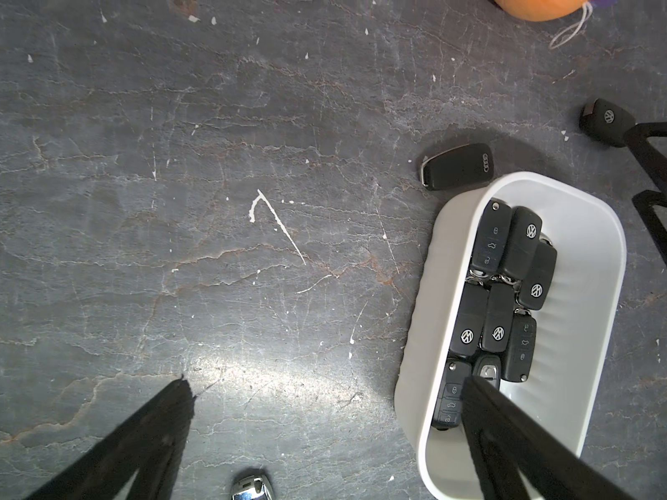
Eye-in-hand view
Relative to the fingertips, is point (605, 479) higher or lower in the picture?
In the picture, point (605, 479) appears lower than the fingertips.
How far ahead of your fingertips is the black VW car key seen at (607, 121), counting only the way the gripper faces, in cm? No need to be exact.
25 centimeters forward.
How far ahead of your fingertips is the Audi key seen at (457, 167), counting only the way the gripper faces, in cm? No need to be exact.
19 centimeters forward.
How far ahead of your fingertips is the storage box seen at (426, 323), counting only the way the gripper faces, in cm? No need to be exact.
11 centimeters forward.
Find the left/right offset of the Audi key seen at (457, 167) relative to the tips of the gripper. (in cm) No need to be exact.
Approximately 12 centimeters right.
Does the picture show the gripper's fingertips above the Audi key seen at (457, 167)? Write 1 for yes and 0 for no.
0.
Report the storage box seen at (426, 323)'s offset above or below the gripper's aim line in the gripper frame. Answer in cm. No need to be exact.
You'd move 7 centimeters down.
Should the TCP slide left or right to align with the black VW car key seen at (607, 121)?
The black VW car key seen at (607, 121)? right.
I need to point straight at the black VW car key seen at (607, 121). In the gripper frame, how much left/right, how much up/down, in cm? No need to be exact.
It's 29 centimeters right and 6 centimeters up.
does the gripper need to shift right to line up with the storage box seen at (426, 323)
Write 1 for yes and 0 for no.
1
